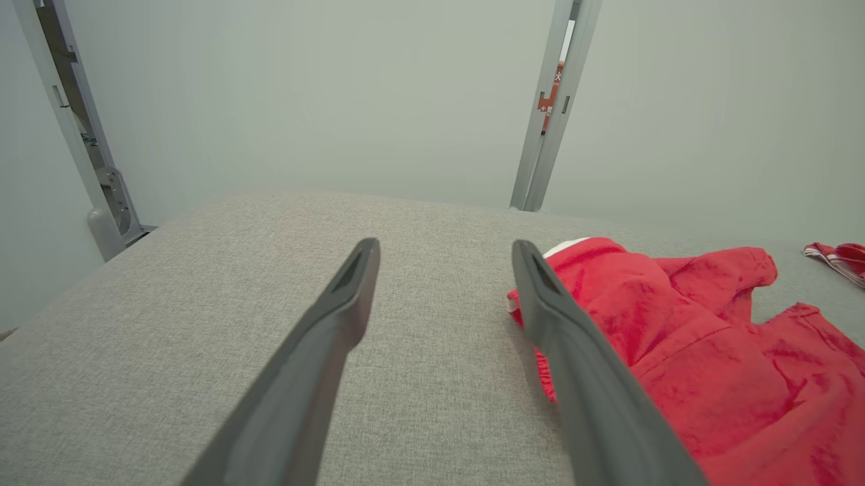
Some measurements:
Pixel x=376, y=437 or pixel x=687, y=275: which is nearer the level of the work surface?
pixel x=376, y=437
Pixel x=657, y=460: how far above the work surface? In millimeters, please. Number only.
148
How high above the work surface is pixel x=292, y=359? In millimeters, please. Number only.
144
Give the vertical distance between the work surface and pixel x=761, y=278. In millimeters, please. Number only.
35
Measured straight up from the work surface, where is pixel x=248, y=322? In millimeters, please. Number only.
0
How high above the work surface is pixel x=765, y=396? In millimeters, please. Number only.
15
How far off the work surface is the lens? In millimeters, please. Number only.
202
